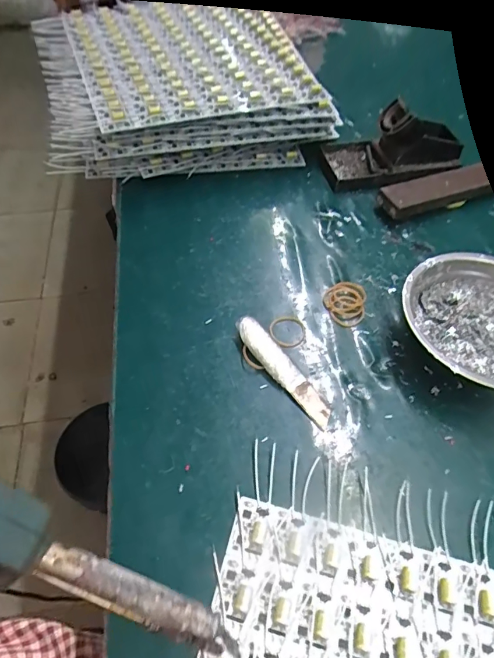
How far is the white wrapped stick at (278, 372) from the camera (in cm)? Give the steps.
Edge pixels: (239, 320), (327, 425)
True span ≈ 10.4 cm
Span in pixels = √((327 − 239)² + (425 − 320)²) = 137 px
Focal length ≈ 440 px
Depth = focal length × true span / span in pixels = 440 × 10.4 / 137 = 33.4 cm
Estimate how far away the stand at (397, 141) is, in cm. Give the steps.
Edge pixels: (320, 166), (452, 132)
True span ≈ 14.6 cm
Span in pixels = √((452 − 320)² + (166 − 132)²) = 136 px
Depth = focal length × true span / span in pixels = 440 × 14.6 / 136 = 47.2 cm
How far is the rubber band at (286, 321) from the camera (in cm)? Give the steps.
Edge pixels: (269, 331), (305, 331)
True span ≈ 3.0 cm
Span in pixels = 305 − 269 = 36 px
Depth = focal length × true span / span in pixels = 440 × 3.0 / 36 = 36.7 cm
